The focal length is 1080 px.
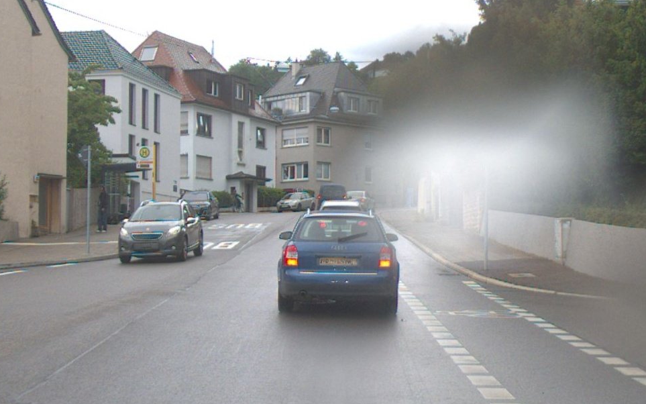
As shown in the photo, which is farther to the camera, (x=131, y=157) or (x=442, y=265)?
(x=131, y=157)

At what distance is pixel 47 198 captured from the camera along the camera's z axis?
143 feet

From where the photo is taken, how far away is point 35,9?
139ft

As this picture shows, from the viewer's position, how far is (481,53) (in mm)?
36335

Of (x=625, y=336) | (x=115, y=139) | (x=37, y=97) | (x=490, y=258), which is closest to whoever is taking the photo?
(x=625, y=336)

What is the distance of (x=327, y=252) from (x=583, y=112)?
35.7 feet

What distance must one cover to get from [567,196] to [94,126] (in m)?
28.2

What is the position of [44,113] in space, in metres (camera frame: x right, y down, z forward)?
(-10.92, -3.30, 42.83)

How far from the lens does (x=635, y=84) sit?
2205 centimetres

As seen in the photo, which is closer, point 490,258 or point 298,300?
point 298,300

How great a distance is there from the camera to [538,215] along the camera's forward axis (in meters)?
29.9

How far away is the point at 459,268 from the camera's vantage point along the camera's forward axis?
2525cm

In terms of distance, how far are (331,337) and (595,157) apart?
12740 mm

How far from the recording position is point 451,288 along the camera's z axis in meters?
20.5

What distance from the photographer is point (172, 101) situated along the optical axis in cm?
7052

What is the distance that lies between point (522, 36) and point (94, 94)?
28.5 m

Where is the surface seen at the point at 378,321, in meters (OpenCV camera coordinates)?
(0.76, 1.55, 14.71)

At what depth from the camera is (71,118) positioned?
162ft

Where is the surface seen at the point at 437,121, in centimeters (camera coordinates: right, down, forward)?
(497, -337, 4714)

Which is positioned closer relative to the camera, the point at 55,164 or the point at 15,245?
the point at 15,245

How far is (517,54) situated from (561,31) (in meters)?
6.26

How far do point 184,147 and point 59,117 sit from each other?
1419 inches

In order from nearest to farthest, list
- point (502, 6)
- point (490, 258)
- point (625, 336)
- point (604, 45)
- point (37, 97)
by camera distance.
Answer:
point (625, 336) → point (604, 45) → point (490, 258) → point (502, 6) → point (37, 97)
